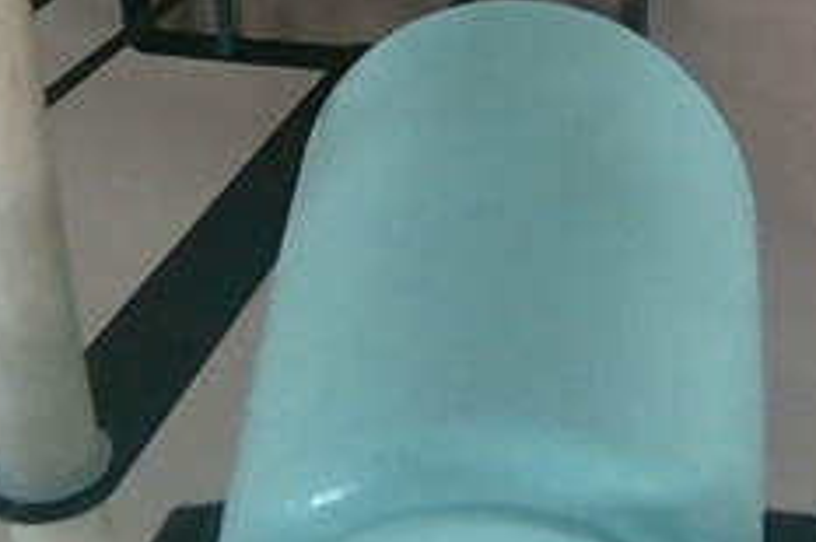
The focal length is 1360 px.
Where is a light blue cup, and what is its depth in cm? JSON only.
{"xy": [492, 526], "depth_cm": 12.5}
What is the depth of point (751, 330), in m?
0.165
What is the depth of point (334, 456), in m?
0.130
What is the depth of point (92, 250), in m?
0.378
